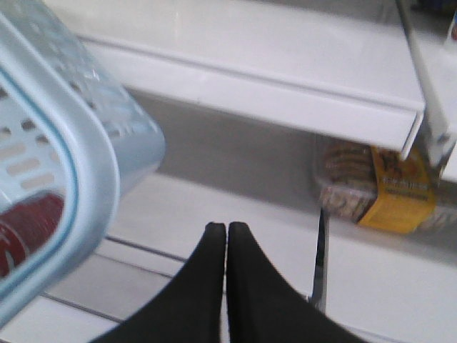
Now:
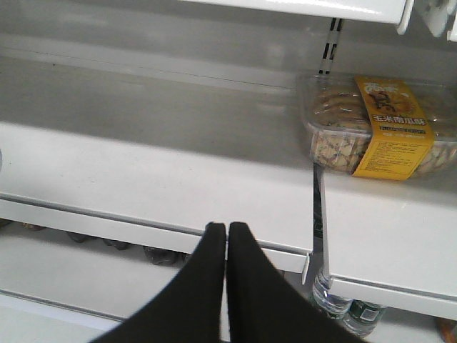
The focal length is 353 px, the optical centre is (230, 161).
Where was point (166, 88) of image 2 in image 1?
[189, 117]
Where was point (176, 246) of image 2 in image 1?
hidden
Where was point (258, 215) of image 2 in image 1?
hidden
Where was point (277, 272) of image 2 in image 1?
on the gripper
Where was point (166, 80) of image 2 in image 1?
[190, 107]
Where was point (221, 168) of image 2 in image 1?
[234, 205]
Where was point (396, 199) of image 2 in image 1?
[395, 254]
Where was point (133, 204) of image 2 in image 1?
[152, 236]
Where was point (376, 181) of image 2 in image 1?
[378, 232]
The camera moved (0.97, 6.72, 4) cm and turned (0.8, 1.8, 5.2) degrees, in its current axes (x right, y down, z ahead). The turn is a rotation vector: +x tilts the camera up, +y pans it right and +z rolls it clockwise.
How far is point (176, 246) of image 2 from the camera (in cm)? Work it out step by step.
In image 1: hidden, so can't triangulate
Depth ≈ 44.0 cm
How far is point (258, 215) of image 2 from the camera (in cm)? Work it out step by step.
In image 1: hidden, so can't triangulate
Depth ≈ 44.8 cm
